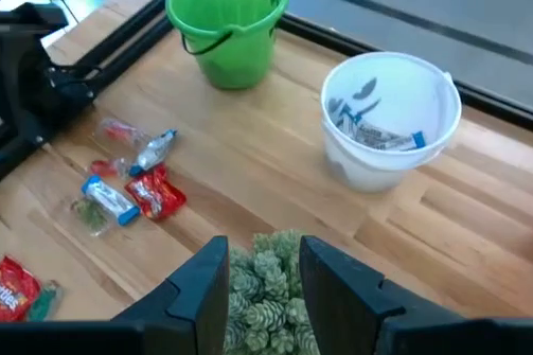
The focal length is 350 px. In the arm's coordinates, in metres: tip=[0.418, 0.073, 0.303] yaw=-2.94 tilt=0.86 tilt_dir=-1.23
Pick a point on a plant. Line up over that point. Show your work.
Plant: pixel (270, 350)
Spot straight below the gripper: (285, 321)
Gap right in the image ≈ -0.013 m
Gap up in the image ≈ -0.020 m
Image right, in the arm's axes = (cos(yaw), sin(yaw)) = (cos(-2.94), sin(-2.94)) = (-0.980, -0.200)
Image up, in the arm's axes = (-sin(yaw), cos(yaw)) = (0.200, -0.980)
Move = gap right × image right + gap up × image up = -0.013 × (-0.980, -0.200) + (-0.020) × (0.200, -0.980) = (0.009, 0.022) m
Target = tip + move = (0.418, 0.073) + (0.009, 0.022) = (0.427, 0.095) m
Distance to move = √(0.009² + 0.022²) = 0.024 m
Lined up before moving (within 0.02 m)? 0.024 ≥ 0.02, so no
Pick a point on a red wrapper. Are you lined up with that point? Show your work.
Red wrapper: pixel (160, 197)
Spot straight below the gripper: (285, 321)
Gap right in the image ≈ -0.160 m
Gap up in the image ≈ 0.175 m
Image right, in the arm's axes = (cos(yaw), sin(yaw)) = (cos(-2.94), sin(-2.94)) = (-0.980, -0.200)
Image up, in the arm's axes = (-sin(yaw), cos(yaw)) = (0.200, -0.980)
Move = gap right × image right + gap up × image up = -0.160 × (-0.980, -0.200) + 0.175 × (0.200, -0.980) = (0.192, -0.139) m
Target = tip + move = (0.418, 0.073) + (0.192, -0.139) = (0.610, -0.066) m
Distance to move = √(0.192² + (-0.139)²) = 0.237 m
Lined up (within 0.02 m)? 0.237 ≥ 0.02, so no
